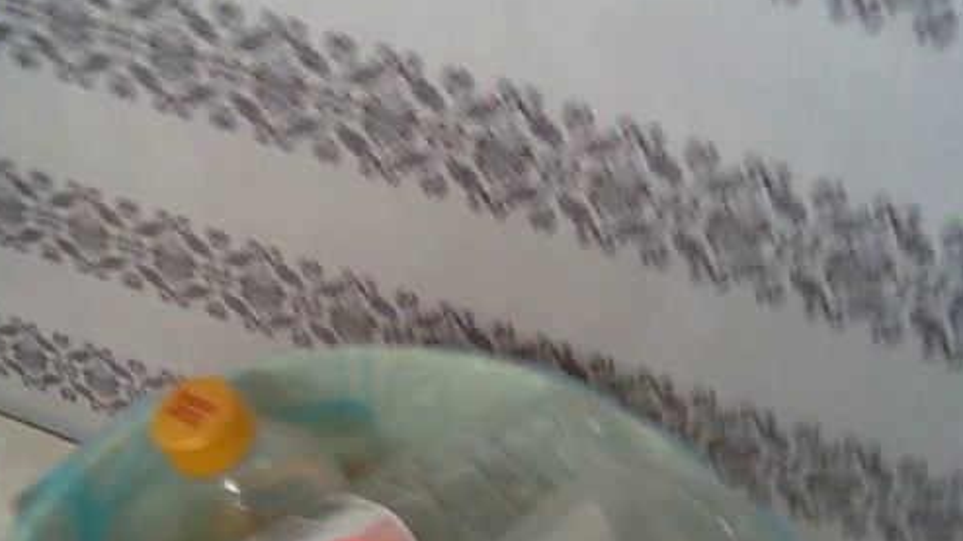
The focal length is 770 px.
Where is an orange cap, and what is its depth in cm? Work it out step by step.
Position in the image: (202, 420)
Edges: (174, 391), (233, 464)
Span in the image = sqrt((233 - 174)^2 + (464 - 391)^2) = 94 px
True span: about 3.1 cm
Distance from the camera = focal length * true span / span in the image = 770 * 3.1 / 94 = 25.4 cm
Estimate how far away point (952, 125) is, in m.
0.32
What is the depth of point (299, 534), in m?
0.22
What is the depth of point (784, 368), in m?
0.41
